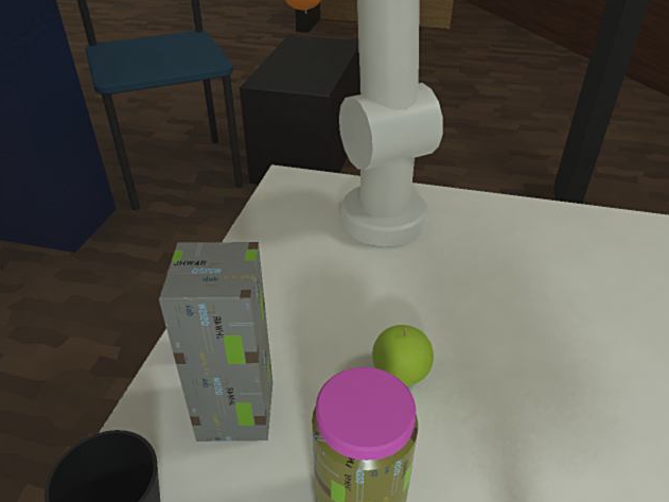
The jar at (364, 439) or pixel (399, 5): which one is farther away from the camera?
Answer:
Pixel (399, 5).
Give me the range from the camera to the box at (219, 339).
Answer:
18.6 inches.
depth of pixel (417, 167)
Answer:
88.9 inches.
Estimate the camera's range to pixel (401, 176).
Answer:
30.2 inches.
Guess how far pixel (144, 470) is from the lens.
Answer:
19.1 inches.
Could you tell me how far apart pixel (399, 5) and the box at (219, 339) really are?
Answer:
16.9 inches.
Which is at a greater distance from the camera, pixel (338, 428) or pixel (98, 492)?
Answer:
Pixel (98, 492).
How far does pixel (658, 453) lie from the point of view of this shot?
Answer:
21.9 inches.
